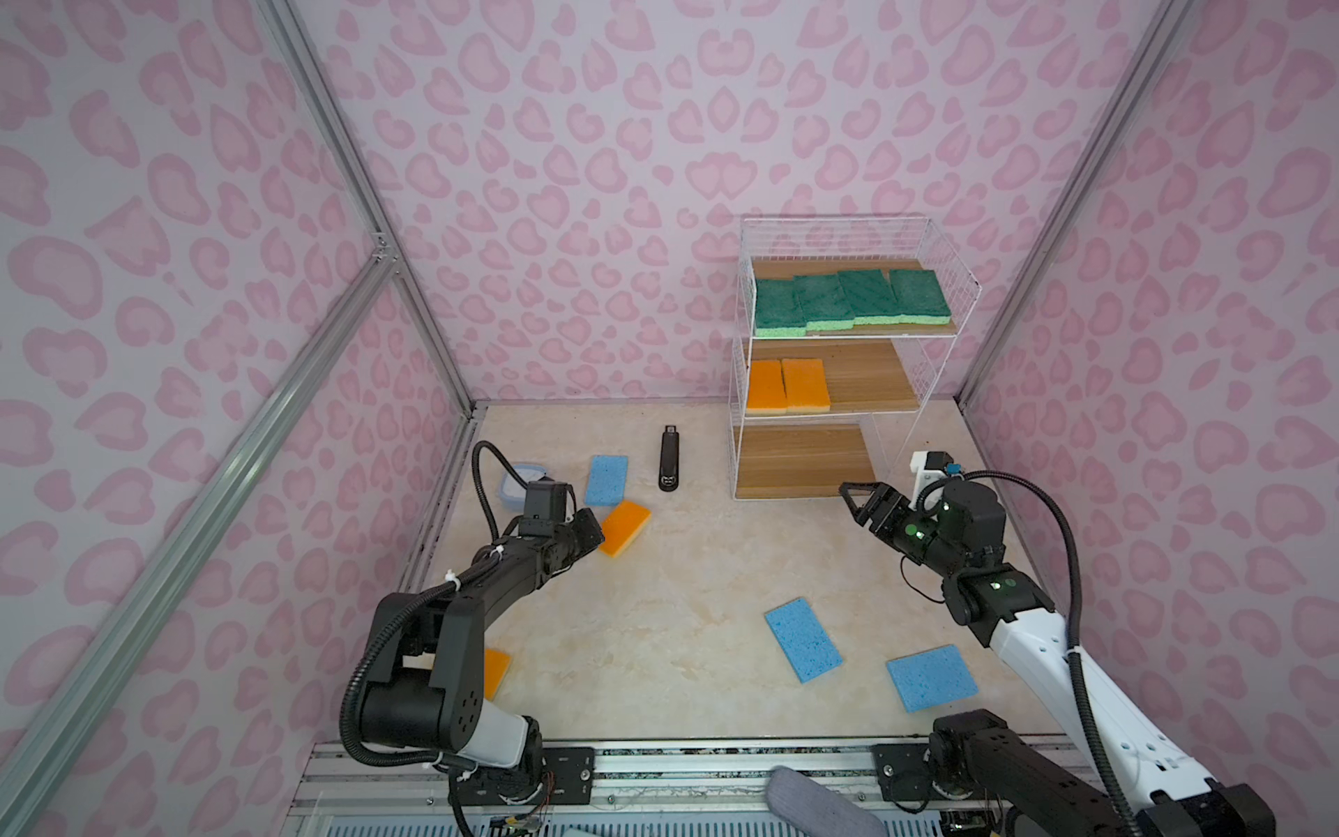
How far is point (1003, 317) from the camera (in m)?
1.074
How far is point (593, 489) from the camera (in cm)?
106.2
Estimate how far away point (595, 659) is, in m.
0.858
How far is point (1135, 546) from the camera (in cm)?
81.9
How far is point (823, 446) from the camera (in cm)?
113.6
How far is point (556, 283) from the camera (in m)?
1.032
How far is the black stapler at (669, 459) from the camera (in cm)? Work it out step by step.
Edge pixels: (669, 425), (669, 493)
Physical size ≈ 14.9 cm
Size in pixels = 493 - 425 = 68 px
Focal length ≈ 520 px
Depth = focal length · physical size / size in pixels = 520 · 14.9 / 68 = 113.9 cm
